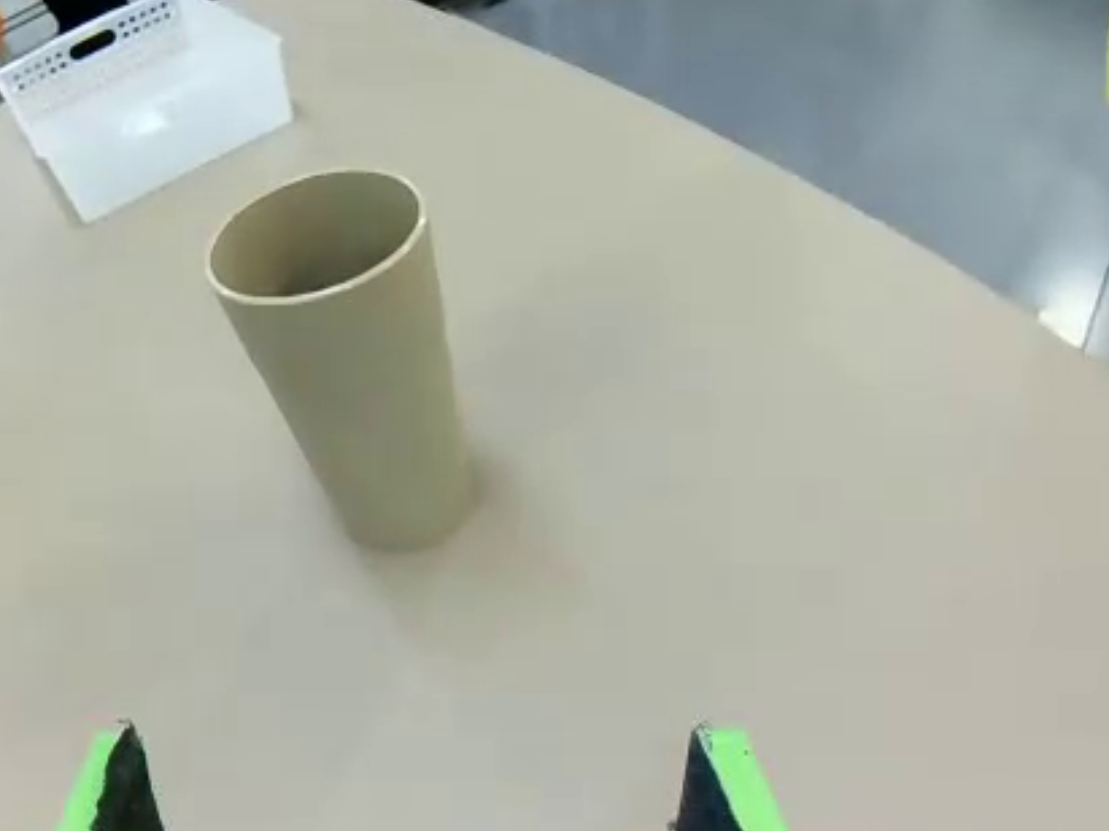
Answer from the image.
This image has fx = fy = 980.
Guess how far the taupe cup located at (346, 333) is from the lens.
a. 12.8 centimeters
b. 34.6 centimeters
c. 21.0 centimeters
b. 34.6 centimeters
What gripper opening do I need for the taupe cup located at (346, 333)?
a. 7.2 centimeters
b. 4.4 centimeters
a. 7.2 centimeters
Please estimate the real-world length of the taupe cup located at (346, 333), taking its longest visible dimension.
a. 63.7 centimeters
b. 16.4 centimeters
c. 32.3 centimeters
b. 16.4 centimeters
